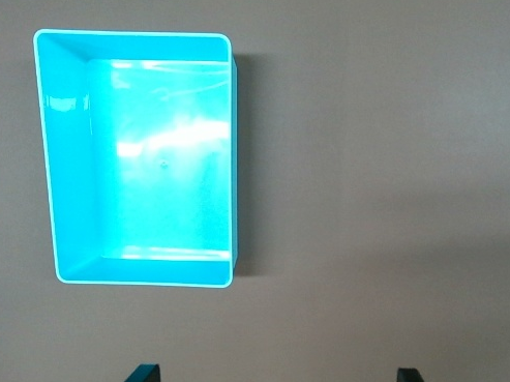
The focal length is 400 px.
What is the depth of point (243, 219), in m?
0.626
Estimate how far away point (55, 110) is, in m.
0.533
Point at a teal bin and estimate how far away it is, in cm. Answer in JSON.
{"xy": [139, 106], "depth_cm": 59.3}
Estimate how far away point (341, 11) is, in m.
0.567
